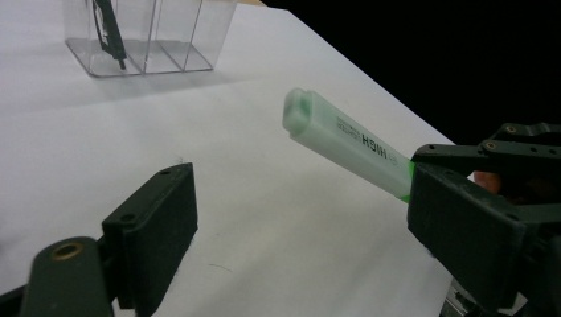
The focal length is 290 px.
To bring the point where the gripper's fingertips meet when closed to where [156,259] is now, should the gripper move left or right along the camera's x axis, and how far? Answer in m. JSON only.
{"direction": "left", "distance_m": 0.041}

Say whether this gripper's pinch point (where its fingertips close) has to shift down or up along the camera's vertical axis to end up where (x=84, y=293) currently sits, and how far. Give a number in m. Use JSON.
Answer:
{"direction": "down", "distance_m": 0.017}

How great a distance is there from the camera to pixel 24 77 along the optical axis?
0.204 metres

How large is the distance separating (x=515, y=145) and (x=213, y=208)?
19.2cm

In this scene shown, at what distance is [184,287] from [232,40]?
0.339 meters

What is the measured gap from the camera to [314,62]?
0.472m

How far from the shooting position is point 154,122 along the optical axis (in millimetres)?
229

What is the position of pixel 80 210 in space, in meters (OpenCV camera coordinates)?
(-0.112, 0.029, 0.159)

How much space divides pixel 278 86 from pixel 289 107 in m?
0.246

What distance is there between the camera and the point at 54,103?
20.0 centimetres

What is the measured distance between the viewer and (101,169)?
18.1cm

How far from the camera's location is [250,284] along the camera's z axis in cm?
17.3

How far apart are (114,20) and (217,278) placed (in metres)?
0.197

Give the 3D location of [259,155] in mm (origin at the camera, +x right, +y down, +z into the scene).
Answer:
(-18, -3, 257)

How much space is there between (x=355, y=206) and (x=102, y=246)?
0.753 feet

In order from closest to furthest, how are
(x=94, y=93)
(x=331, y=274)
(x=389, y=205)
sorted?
(x=331, y=274) → (x=94, y=93) → (x=389, y=205)

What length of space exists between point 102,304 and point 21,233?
13.4 centimetres

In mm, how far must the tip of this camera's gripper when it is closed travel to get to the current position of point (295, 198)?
129

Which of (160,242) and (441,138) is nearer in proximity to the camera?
(160,242)

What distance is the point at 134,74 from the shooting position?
256 mm

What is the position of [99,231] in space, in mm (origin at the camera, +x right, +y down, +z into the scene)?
(-99, 40, 156)

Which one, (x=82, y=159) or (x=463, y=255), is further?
(x=82, y=159)

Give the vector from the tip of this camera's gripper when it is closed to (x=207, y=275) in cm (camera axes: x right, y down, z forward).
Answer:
(-5.2, 6.0, 5.1)

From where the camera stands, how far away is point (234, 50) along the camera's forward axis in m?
0.378

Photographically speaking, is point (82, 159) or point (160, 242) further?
point (82, 159)

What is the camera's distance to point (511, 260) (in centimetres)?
6.4

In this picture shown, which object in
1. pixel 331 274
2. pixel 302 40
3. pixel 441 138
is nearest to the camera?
pixel 331 274
